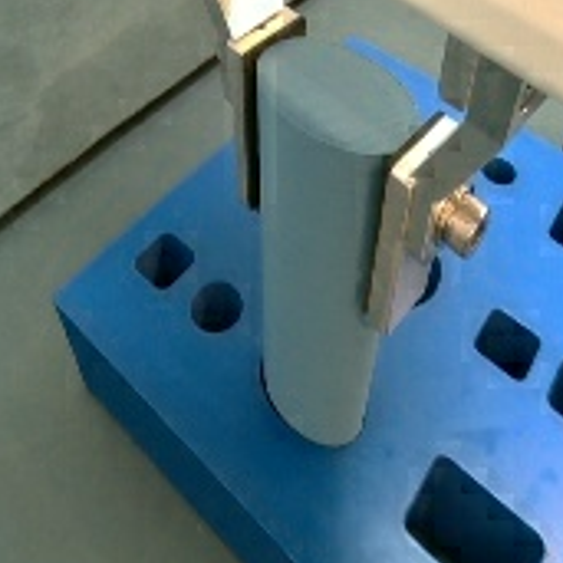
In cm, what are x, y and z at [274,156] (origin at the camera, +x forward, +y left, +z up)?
(13.0, 0.2, 2.3)

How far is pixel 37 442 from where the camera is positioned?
243mm

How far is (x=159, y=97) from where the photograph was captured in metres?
0.393

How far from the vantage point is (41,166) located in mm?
332

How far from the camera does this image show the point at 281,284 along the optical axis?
0.149 meters

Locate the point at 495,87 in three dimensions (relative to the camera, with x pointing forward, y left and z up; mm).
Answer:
(98, -40, 27)

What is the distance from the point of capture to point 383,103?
12.7cm

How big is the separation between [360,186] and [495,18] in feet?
0.171

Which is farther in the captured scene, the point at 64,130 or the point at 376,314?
the point at 64,130

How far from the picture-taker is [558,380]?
0.699ft

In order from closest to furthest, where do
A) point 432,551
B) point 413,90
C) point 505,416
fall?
point 505,416 → point 432,551 → point 413,90

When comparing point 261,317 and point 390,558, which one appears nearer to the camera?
point 390,558

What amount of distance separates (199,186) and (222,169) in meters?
0.015

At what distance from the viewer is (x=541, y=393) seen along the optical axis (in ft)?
0.656

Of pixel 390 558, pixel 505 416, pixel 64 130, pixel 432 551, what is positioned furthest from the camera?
pixel 64 130

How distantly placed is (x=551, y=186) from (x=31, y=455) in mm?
278

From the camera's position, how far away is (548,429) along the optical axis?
0.192 m

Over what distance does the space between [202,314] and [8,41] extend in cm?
20.1

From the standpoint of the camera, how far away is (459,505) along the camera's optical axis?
193 mm

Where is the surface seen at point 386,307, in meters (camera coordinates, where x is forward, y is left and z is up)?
(0.134, -0.028, -0.005)

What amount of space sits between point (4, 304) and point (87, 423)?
0.083 metres

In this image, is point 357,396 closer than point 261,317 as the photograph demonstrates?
Yes

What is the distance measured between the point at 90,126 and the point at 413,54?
0.256 m
